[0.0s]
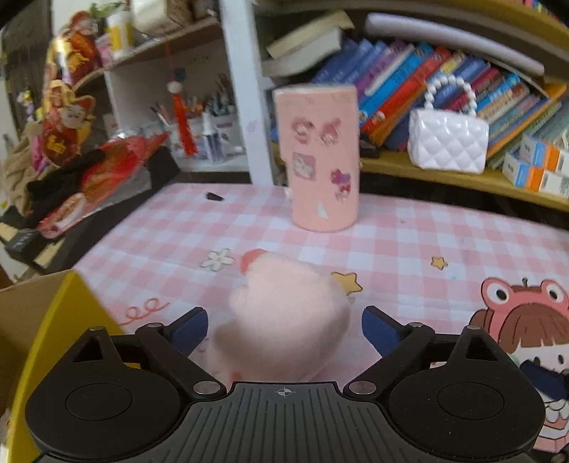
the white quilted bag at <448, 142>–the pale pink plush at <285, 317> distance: 33.1 centimetres
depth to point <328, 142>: 24.4 centimetres
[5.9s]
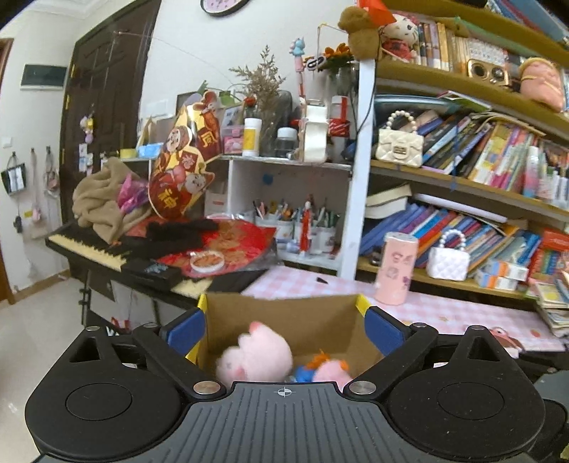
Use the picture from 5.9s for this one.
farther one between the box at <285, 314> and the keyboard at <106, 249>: the keyboard
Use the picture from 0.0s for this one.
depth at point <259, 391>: 5.9 centimetres
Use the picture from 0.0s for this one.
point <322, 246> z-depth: 29.3 centimetres
